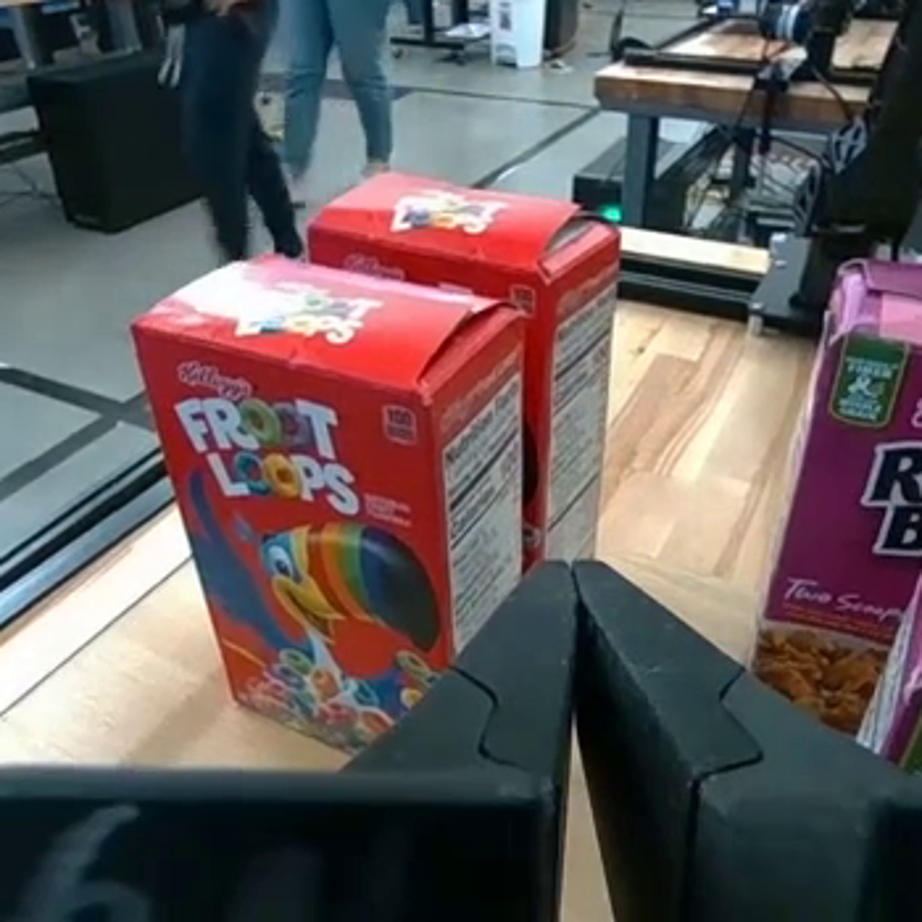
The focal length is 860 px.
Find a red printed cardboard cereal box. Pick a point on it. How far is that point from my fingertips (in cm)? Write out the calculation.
Where the fingertips would meet: at (580, 605), depth ≈ 11.0 cm
Red printed cardboard cereal box: at (333, 512), depth ≈ 17.9 cm
Forward = object depth - fingertip depth = 17.9 - 11.0 = 6.9 cm
Right of the fingertips ≈ -4.5 cm
Down from the fingertips ≈ -0.7 cm
Distance = √(forward² + right² + down²) = √(6.9² + (-4.5)² + (-0.7)²) = 8.3 cm
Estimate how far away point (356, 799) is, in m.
0.035
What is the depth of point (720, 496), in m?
0.564
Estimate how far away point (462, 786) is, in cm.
3.5
